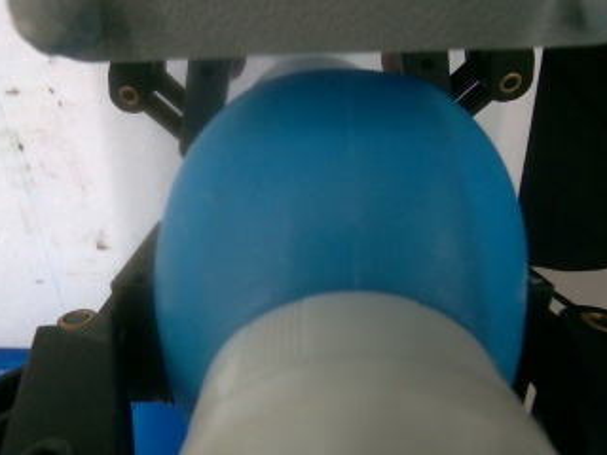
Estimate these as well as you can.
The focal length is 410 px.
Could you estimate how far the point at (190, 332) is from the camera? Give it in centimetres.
about 8.0 cm
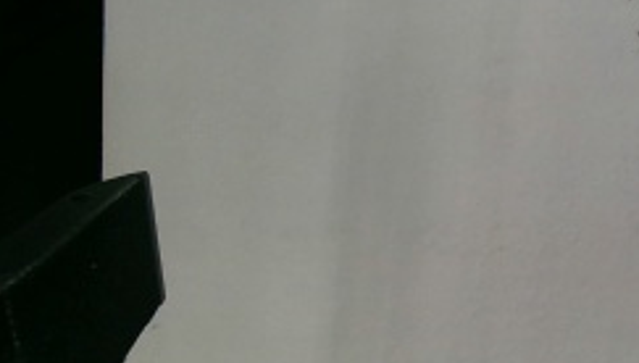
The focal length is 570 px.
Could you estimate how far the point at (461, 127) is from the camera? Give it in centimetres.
about 19.6 cm
